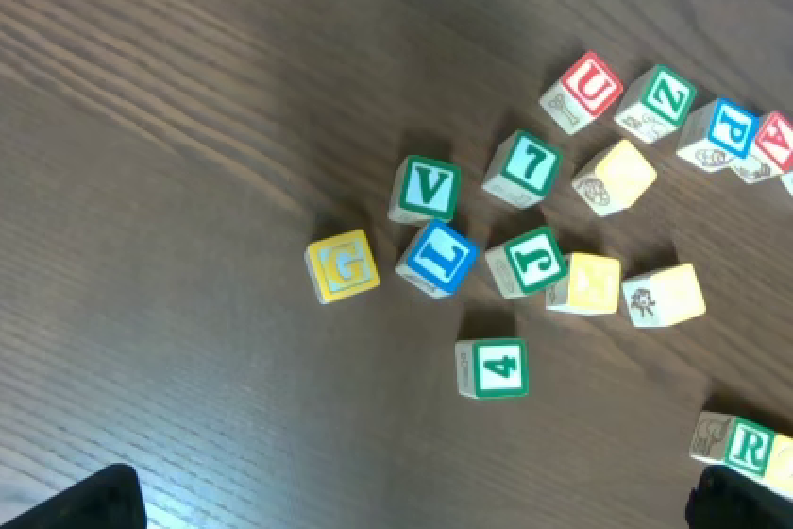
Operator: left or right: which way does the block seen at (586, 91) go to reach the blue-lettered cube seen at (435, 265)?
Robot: left
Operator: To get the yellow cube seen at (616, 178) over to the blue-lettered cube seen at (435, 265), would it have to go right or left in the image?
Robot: left
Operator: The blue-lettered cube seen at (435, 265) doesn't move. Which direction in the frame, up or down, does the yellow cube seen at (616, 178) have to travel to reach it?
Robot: down
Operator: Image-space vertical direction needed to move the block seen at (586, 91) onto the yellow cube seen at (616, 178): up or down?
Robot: down
